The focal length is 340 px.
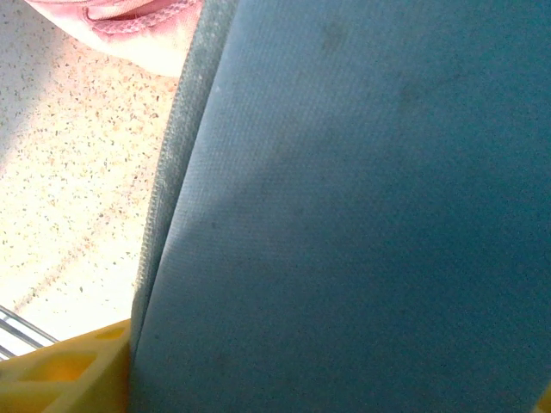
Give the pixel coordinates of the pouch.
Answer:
(362,206)

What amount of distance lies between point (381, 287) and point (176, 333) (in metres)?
0.04

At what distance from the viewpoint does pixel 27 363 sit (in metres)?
0.07

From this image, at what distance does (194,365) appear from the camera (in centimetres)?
6.2

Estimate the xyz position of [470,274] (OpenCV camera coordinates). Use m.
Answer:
(0.031, 0.010, 0.053)

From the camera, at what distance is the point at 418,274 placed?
0.06 m

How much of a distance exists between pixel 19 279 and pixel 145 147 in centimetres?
19.8

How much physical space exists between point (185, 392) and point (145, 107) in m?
0.22

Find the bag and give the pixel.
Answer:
[130,17]

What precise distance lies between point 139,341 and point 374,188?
0.05 meters

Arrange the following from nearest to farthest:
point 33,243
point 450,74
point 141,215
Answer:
1. point 450,74
2. point 141,215
3. point 33,243

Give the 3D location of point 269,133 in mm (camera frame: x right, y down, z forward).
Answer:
(-1, -13, 57)

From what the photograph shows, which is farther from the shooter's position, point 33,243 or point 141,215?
point 33,243

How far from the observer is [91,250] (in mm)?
276

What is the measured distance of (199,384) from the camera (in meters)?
0.06

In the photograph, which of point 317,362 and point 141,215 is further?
point 141,215

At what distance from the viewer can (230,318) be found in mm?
61

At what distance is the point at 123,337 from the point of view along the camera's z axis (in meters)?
0.08

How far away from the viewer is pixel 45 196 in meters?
0.29
